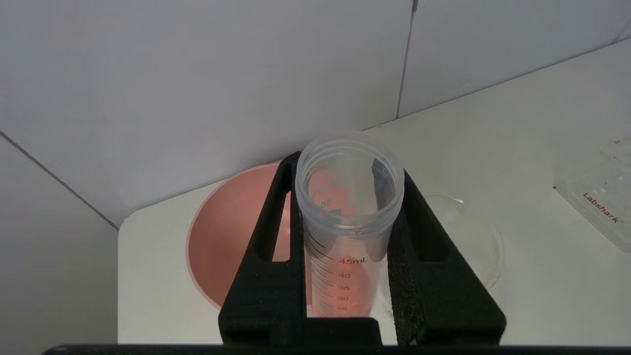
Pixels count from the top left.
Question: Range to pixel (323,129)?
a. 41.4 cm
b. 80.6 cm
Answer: a. 41.4 cm

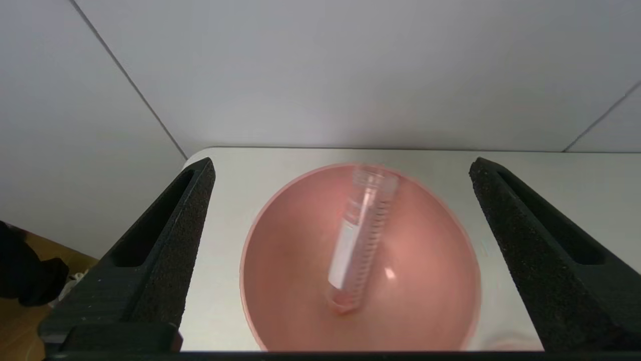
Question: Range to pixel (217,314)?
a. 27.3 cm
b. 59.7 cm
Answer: a. 27.3 cm

